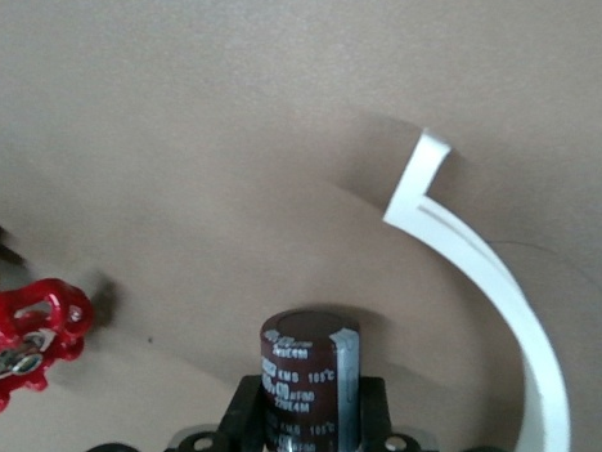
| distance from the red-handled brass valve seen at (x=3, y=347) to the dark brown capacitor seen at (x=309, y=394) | 0.09m |
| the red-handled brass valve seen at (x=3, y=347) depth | 0.15m |
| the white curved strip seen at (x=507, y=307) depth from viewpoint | 0.14m |
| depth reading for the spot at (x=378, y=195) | 0.16m |
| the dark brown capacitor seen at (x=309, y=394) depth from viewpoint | 0.14m |
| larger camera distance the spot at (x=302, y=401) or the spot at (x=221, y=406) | the spot at (x=221, y=406) |
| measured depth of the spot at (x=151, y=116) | 0.17m |
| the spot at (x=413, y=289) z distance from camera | 0.16m |
